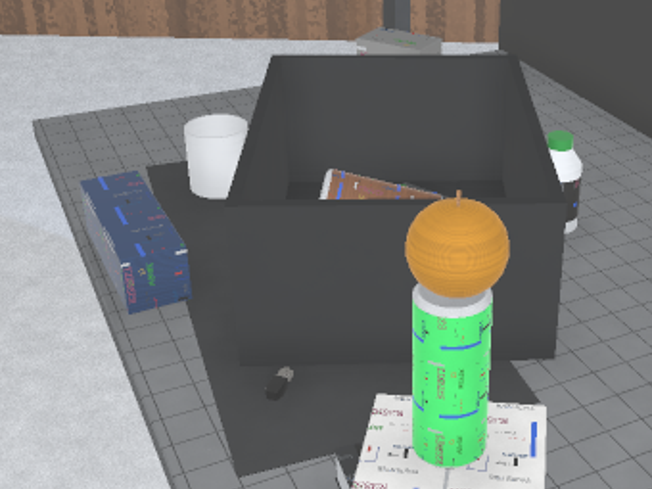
Between the surface at [142, 265] and the can seen at [449, 376], the greater distance from the camera belongs to the surface at [142, 265].
Between the surface at [551, 125] and the surface at [388, 298], the greater distance from the camera belongs to the surface at [551, 125].
Between the surface at [361, 399] and the surface at [282, 190], the greater distance from the camera belongs to the surface at [282, 190].
The mug seen at [213, 154] appears at a camera distance of 1.25 m.
